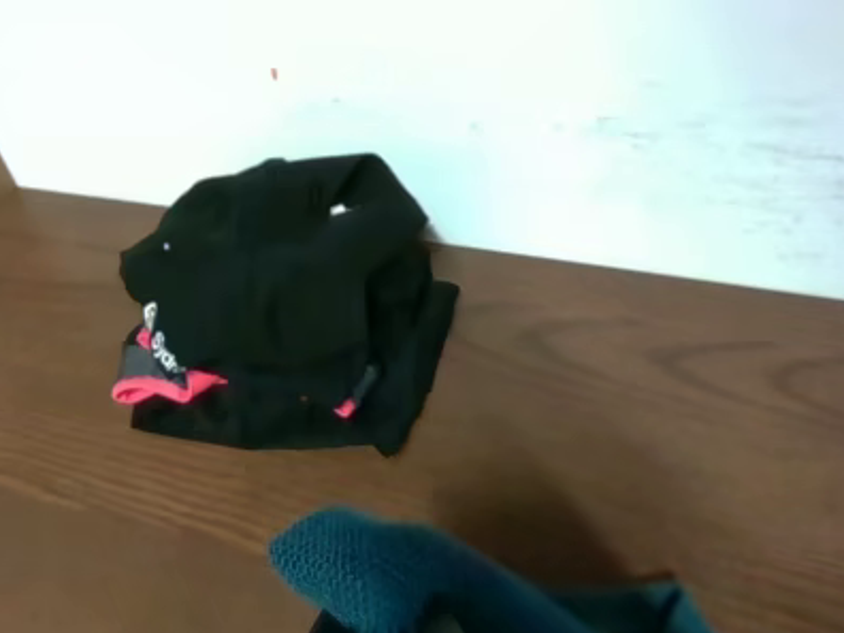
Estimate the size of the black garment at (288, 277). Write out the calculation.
Real size ≈ 22.9 cm
Edge pixels: (288, 163), (288, 446)
Size in the image = 446 - 163 = 283 px
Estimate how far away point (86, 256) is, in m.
0.719
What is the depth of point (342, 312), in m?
0.473
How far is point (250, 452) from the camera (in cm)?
56.4
